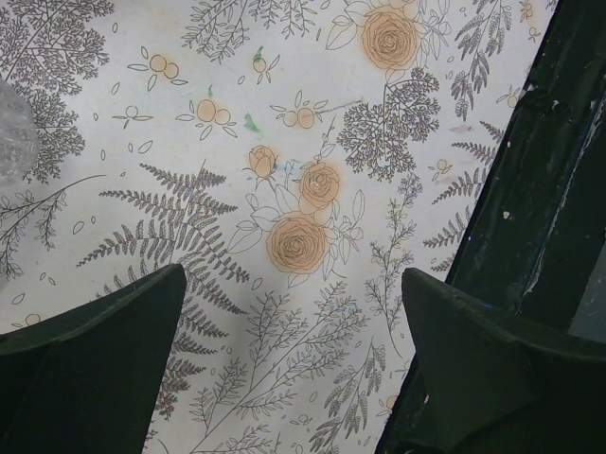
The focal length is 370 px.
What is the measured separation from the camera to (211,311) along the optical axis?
0.233 metres

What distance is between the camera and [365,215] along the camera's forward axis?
250mm

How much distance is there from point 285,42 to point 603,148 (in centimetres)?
26.3

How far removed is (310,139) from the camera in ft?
0.775

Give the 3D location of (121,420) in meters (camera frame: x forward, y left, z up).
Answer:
(0.102, 0.048, -0.053)

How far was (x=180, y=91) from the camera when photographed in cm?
21.6

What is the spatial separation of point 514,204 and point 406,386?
16.0cm

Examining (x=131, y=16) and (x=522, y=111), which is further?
(x=522, y=111)

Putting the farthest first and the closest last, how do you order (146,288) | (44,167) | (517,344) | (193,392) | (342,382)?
(342,382)
(193,392)
(44,167)
(146,288)
(517,344)

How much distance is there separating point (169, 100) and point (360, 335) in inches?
7.67

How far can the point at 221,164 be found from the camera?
0.225 meters

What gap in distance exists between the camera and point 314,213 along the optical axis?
242mm

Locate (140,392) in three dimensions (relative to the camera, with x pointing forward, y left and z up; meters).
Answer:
(0.112, 0.047, -0.050)

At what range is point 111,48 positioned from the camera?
0.674 ft

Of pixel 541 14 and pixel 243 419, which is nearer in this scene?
pixel 243 419

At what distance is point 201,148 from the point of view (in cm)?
22.2

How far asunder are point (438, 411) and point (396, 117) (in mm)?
187

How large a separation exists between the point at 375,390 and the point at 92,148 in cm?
24.2

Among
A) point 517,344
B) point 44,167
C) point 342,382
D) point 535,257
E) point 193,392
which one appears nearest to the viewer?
point 517,344

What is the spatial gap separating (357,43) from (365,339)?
198 mm

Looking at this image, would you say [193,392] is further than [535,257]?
No

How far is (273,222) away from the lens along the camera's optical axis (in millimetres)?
236

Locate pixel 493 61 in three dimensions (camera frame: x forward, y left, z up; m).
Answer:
(0.260, -0.141, 0.120)
